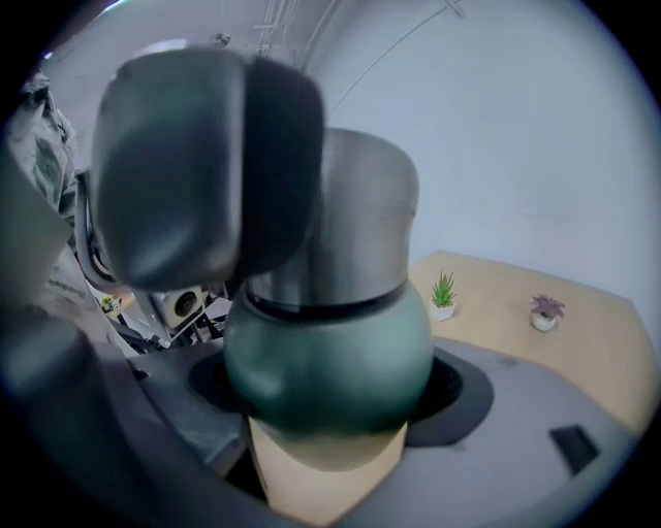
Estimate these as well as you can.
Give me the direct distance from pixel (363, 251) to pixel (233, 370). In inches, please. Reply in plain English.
About 4.5in, straight-line.
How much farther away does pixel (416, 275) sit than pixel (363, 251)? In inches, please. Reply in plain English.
Pixel (416, 275) is farther by 20.3in.
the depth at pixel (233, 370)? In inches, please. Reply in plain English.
3.2in, roughly.
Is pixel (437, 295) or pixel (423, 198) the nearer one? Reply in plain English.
Pixel (437, 295), by the look of it.
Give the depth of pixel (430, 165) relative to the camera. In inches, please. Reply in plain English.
It's about 29.1in away.
